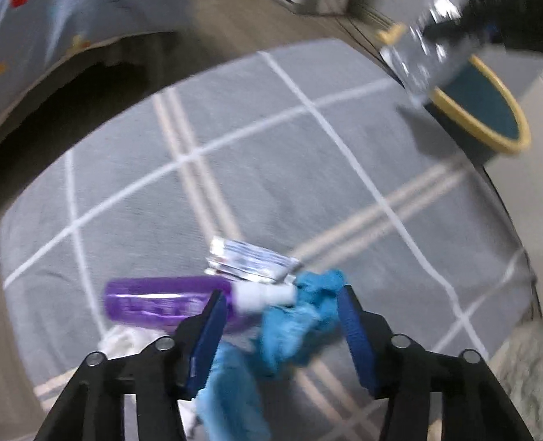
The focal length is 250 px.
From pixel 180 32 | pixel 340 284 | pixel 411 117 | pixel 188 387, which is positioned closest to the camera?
pixel 188 387

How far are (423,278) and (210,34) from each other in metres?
0.89

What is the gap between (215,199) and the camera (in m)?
0.19

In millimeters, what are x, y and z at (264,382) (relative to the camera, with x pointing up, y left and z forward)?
(-108, 6, 144)

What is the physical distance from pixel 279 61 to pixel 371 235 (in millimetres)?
217

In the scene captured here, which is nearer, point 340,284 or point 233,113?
point 340,284

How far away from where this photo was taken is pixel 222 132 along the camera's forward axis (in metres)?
0.21

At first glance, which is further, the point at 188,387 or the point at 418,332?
the point at 418,332

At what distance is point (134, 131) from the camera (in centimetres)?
21.4

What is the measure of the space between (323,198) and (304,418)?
16.5 centimetres

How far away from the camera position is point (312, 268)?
173 mm

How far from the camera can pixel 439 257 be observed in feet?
0.57

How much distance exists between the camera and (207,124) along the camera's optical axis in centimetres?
21.6

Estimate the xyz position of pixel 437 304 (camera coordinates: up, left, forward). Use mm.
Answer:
(-65, -131, 160)

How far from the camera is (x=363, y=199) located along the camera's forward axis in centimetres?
19.3

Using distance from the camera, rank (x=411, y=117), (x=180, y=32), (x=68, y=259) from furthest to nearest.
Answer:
(x=180, y=32)
(x=411, y=117)
(x=68, y=259)

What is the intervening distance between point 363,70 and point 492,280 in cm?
26.8

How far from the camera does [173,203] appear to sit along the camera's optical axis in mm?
189

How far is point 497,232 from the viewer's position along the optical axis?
179 mm

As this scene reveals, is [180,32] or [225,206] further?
[180,32]

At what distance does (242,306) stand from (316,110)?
18.7 cm

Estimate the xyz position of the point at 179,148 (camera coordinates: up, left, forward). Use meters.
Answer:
(0.064, 0.082, 0.207)

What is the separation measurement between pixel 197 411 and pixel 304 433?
2.99 inches
